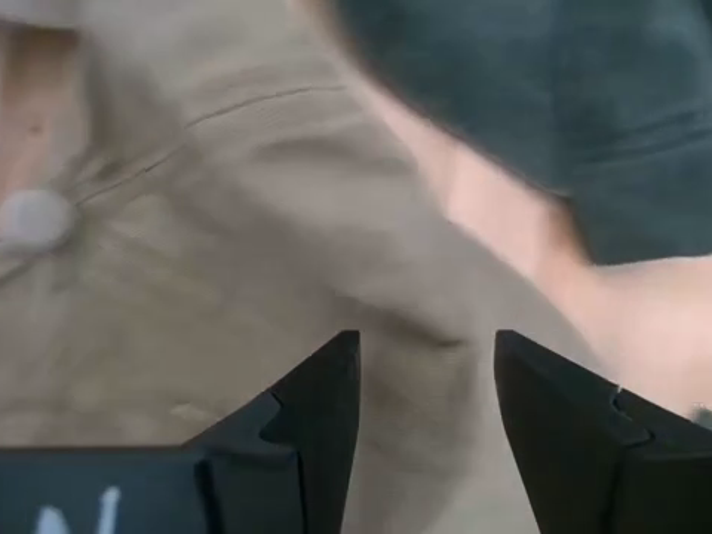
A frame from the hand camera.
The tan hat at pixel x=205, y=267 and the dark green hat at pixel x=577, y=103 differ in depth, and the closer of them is the tan hat.
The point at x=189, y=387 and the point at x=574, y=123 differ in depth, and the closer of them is the point at x=189, y=387.
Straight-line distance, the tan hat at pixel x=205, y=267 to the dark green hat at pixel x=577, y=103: 6.5 inches.
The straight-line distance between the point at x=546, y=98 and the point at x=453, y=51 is 1.9 inches.
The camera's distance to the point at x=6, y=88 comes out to 5.6 inches.
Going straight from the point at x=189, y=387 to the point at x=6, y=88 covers 3.9 inches.
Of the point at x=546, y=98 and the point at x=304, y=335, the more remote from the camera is the point at x=546, y=98.
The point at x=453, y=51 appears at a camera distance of 7.2 inches.
